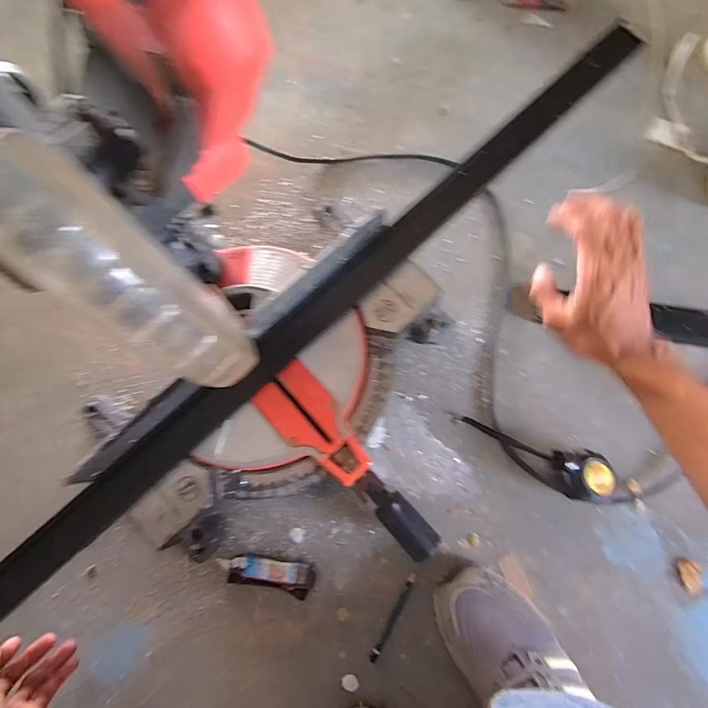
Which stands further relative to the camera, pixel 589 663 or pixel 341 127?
pixel 341 127

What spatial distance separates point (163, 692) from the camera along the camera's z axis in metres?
0.49

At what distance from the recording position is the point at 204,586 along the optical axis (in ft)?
1.69

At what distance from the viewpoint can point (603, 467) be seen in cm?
48.4

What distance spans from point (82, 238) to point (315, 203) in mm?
474

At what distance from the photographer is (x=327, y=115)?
24.79 inches

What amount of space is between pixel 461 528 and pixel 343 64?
69.4cm

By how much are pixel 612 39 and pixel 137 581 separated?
900 millimetres

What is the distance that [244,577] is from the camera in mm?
505

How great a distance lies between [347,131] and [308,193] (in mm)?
120

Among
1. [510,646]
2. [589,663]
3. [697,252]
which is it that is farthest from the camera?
[697,252]

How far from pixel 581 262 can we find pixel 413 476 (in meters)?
0.31

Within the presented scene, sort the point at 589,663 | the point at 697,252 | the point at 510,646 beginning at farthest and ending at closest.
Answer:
the point at 697,252 > the point at 589,663 > the point at 510,646

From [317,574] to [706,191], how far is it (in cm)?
74.1

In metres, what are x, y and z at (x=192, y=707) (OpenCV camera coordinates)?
(-0.190, 0.417, 0.489)

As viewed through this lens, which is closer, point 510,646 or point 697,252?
point 510,646

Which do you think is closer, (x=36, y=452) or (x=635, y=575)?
(x=635, y=575)

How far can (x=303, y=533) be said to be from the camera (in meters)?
0.52

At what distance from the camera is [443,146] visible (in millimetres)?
605

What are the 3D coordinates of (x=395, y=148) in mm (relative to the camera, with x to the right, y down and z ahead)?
(61, -303, 611)

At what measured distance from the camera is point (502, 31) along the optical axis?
649 mm

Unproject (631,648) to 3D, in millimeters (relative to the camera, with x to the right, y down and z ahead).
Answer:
(322, 341, 480)

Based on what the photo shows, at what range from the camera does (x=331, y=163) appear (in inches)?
24.10
